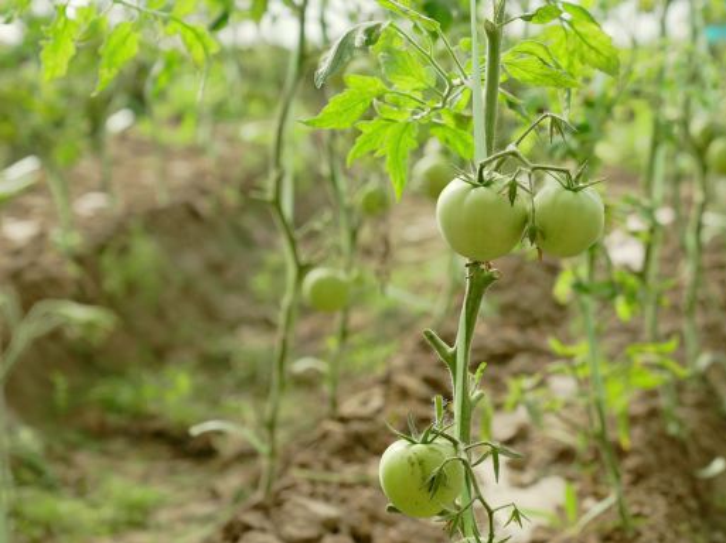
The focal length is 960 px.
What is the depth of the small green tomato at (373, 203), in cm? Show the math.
Endpoints: (375, 186), (375, 216)
Actual size ≈ 7.5 cm
Size in the image = 216 - 186 = 30 px
Depth = focal length * actual size / size in the image = 960 * 7.5 / 30 = 240.0 cm
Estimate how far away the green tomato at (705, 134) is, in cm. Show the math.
Endpoints: (701, 119), (701, 154)
Actual size ≈ 9.5 cm
Size in the image = 154 - 119 = 35 px
Depth = focal length * actual size / size in the image = 960 * 9.5 / 35 = 260.6 cm
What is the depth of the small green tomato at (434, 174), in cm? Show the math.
Endpoints: (444, 157), (418, 190)
Actual size ≈ 8.3 cm
Size in the image = sqrt((444 - 418)^2 + (190 - 157)^2) = 42 px
Depth = focal length * actual size / size in the image = 960 * 8.3 / 42 = 189.7 cm
